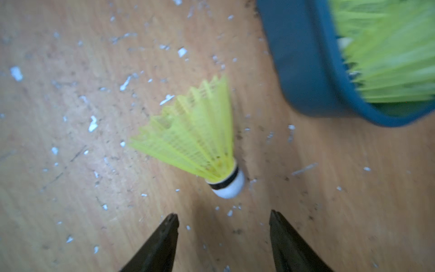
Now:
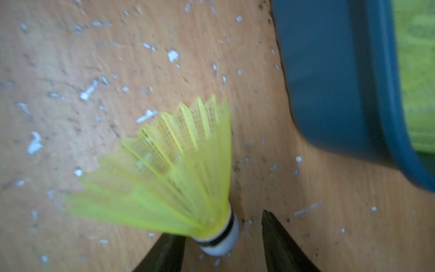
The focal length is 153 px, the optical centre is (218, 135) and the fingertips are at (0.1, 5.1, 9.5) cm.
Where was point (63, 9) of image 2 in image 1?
[103, 27]
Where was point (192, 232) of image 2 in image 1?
[205, 175]
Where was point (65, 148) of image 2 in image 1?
[113, 127]
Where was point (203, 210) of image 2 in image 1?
[215, 162]
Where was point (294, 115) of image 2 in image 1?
[283, 90]
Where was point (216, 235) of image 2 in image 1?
[226, 179]
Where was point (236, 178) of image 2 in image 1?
[240, 145]
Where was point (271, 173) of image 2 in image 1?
[268, 140]
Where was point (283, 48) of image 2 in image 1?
[268, 36]
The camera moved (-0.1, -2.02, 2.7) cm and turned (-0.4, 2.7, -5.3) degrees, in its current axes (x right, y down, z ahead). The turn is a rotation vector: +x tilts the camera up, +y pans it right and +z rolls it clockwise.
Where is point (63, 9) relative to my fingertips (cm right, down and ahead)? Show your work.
Same point in image 1: (103, 27)
Lens distortion: small
With the camera's turn undone = (103, 27) rotated by (0.4, -2.7, 5.3) degrees = (102, 10)
Parallax in x = 102 - 63 = 39 px
Pixels from centre = 102 - 218 = -116 px
Depth = (focal length * move right - pixels from centre * move ahead) / parallax = (153 * (-0.1) - (-116) * 2.7) / 39 = (-15.3 - (-313.2)) / 39 = 297.9 / 39 = 7.6 cm
Right of the camera: about -7.8 cm
Down from the camera: about -5.9 cm
Offset = (right, down, depth) - fingertips = (-7.8, -5.9, 7.6) - (0.1, 5.1, 9.5) = (-7.9, -11.0, -1.9) cm
Would closing now pinch that exact spot? no
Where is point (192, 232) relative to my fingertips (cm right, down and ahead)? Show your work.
Same point in image 1: (205, 175)
Lens distortion: small
With the camera's turn undone = (205, 175) rotated by (0.4, -2.7, 5.3) degrees = (194, 172)
Parallax in y = 172 - 232 = -60 px
Pixels from centre = 172 - 135 = 37 px
Depth = (focal length * move down - pixels from centre * move ahead) / parallax = (153 * (-2.02) - 37 * 2.7) / (-60) = (-309.06 - 99.9) / (-60) = -408.96 / (-60) = 6.8 cm
Right of the camera: about -1.2 cm
Down from the camera: about 4.1 cm
Offset = (right, down, depth) - fingertips = (-1.2, 4.1, 6.8) - (0.1, 5.1, 9.5) = (-1.3, -1.0, -2.7) cm
Would closing now pinch that exact spot? no
